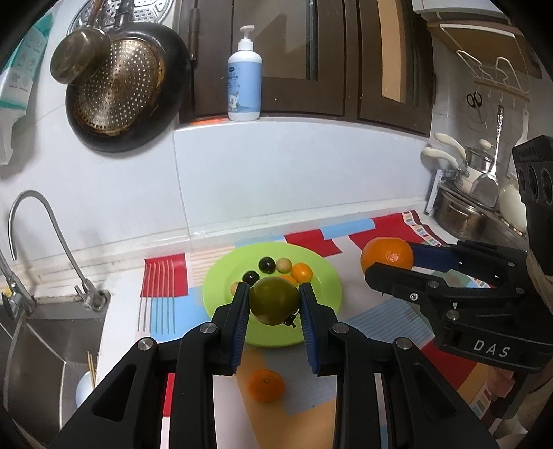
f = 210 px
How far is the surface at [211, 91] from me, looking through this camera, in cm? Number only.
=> 32.2
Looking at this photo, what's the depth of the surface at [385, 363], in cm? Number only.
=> 6.0
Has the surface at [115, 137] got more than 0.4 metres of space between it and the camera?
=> No
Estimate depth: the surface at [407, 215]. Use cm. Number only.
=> 53.7
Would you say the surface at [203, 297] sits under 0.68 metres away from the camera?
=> Yes
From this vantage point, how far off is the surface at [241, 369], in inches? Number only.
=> 8.8
